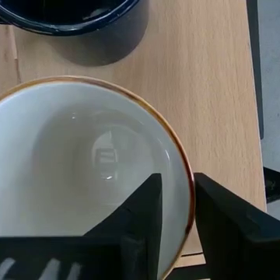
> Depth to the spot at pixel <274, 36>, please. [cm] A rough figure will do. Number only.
110
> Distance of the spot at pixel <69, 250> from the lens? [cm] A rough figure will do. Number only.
3
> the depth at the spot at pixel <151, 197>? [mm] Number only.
79
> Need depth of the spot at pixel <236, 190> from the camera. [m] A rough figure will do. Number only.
0.22
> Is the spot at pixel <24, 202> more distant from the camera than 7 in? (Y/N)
N
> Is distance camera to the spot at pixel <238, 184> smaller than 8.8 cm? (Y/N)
N
